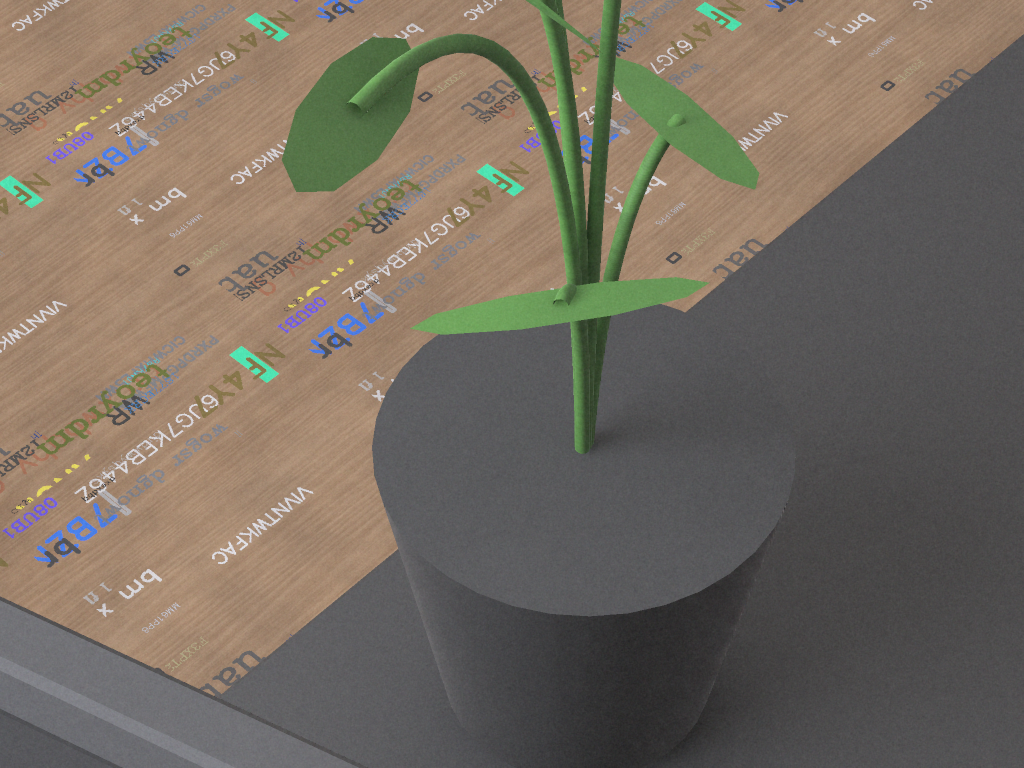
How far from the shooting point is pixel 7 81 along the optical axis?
2.070 m

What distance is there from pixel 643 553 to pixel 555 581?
0.025 metres

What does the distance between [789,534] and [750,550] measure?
0.137 m

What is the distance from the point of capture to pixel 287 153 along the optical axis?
0.504 m

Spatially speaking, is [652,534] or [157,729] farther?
[652,534]

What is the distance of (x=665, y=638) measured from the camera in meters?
0.718

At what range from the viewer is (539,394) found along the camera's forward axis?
747mm

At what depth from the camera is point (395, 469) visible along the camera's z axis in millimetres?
730

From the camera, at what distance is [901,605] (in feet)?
2.717

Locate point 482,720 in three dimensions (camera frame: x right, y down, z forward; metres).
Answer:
(-0.008, 0.096, 0.775)

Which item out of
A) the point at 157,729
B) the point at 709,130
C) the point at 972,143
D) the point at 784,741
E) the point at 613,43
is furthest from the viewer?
the point at 972,143

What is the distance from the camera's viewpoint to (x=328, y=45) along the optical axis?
2.097 meters

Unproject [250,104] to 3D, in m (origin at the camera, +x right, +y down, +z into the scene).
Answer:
(-0.199, -0.212, 2.053)

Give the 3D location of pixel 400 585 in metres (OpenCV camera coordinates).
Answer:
(-0.034, 0.062, 0.833)

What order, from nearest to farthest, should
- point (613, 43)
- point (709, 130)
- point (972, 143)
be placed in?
point (613, 43)
point (709, 130)
point (972, 143)

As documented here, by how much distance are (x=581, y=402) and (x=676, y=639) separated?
0.225 ft

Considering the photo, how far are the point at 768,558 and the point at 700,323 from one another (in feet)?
0.351

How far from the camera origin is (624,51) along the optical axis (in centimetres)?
209.3

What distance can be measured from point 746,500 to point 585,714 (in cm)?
7.8

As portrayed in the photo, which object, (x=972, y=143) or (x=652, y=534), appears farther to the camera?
(x=972, y=143)

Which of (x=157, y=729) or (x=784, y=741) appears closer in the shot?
(x=157, y=729)

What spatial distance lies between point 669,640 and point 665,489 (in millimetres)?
40

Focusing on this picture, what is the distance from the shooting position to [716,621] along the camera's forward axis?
2.395 feet
